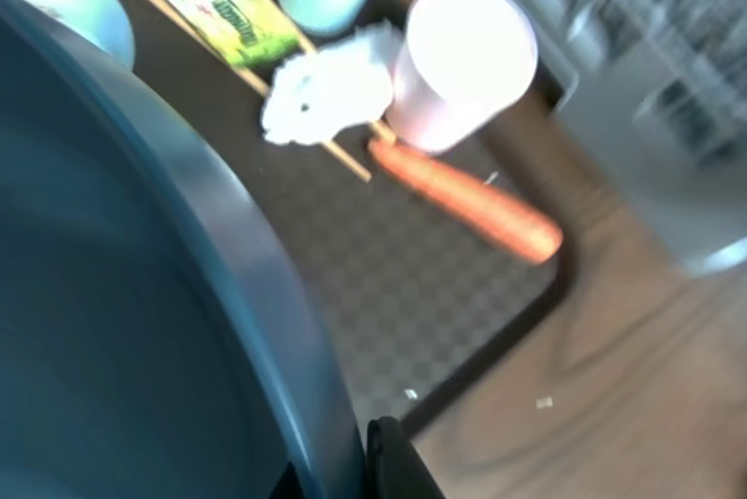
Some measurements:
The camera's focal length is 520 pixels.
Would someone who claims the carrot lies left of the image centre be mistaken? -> Yes.
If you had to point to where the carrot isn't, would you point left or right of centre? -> Left.
